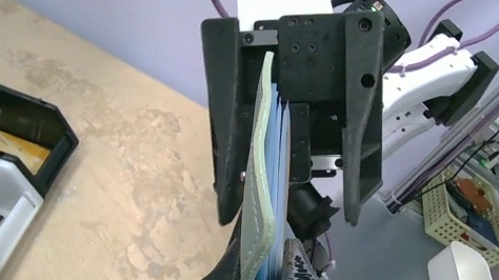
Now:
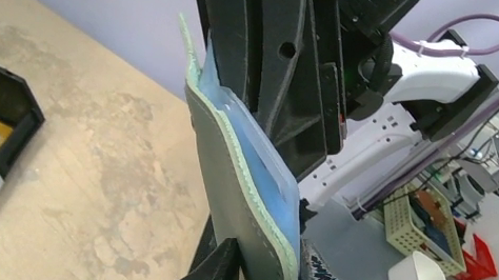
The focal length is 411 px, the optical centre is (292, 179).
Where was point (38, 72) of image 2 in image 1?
[73, 98]
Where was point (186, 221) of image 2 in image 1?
[215, 225]
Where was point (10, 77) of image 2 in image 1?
[44, 106]
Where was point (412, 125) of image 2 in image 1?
[425, 113]
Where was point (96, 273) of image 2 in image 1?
[129, 278]
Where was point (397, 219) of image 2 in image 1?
[435, 209]
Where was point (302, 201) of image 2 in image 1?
[322, 198]
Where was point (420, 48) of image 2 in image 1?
moved
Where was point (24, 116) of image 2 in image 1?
[60, 140]
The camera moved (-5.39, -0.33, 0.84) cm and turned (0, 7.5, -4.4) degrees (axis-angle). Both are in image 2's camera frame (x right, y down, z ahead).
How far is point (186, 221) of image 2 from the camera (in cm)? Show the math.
Match in image 1: (215, 225)
Lens distortion: small
Corrected for the turn = (215, 225) rotated by (0, -7.5, 4.4) degrees = (154, 218)
Shift in x = 154 - 186 = -32 px
Pixels from centre = 154 - 292 = -138 px
Depth = (focal length * move right - pixels from centre * move ahead) / shift = (411 * (-5.39) - (-138) * 0.84) / (-32) = (-2215.29 - (-115.92)) / (-32) = -2099.37 / (-32) = 65.6 cm
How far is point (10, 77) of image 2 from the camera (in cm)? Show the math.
Match in image 1: (44, 106)
Lens distortion: too large to triangulate
Depth ~ 49.9 cm
